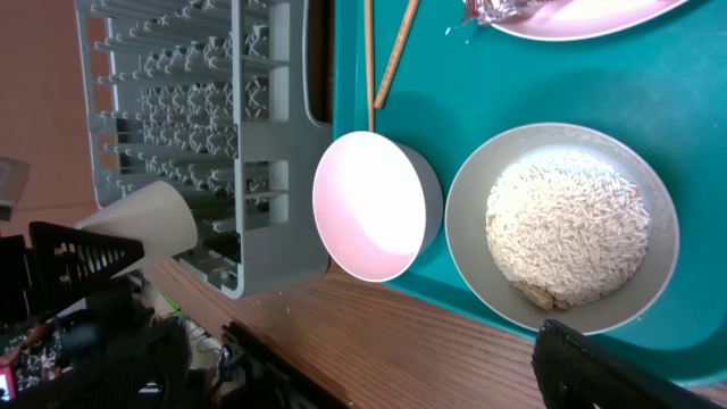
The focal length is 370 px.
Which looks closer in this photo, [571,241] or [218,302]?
[571,241]

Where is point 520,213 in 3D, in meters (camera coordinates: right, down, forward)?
(0.109, 0.007, 0.249)

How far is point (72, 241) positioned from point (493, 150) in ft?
1.037

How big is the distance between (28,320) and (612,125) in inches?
16.13

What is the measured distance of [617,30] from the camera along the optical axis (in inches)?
7.66

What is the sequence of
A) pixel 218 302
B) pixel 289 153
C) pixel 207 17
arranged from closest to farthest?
pixel 289 153 < pixel 207 17 < pixel 218 302

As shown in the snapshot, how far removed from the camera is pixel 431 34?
0.943ft

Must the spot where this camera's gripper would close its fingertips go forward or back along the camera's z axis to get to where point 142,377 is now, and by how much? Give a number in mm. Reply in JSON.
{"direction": "back", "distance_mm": 19}

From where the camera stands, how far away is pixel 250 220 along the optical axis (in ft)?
1.088

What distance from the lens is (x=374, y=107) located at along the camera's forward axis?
33.0 cm

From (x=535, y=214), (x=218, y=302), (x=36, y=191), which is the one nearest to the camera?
(x=535, y=214)

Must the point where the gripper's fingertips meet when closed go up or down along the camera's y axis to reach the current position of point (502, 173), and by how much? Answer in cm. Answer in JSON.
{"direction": "up", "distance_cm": 5.5}

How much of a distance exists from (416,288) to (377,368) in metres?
0.119

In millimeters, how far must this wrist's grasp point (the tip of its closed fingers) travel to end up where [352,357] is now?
331

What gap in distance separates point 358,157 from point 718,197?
22.5 centimetres

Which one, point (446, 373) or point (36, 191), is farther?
point (36, 191)

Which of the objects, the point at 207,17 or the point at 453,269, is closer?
the point at 453,269

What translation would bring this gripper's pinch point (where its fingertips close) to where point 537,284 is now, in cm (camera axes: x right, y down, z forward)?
(11.5, 1.8, 14.2)

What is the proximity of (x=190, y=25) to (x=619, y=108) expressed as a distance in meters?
0.472

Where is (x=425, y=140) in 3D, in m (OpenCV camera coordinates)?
(0.053, -0.051, 0.303)

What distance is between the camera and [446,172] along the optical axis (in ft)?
0.964

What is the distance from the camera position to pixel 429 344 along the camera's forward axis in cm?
32.9

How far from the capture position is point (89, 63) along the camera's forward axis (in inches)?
23.43

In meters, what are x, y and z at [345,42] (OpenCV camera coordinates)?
(-0.013, -0.147, 0.336)

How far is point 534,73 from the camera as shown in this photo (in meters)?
0.242

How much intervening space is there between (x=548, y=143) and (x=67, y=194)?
0.833 m

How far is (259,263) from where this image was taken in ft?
1.114
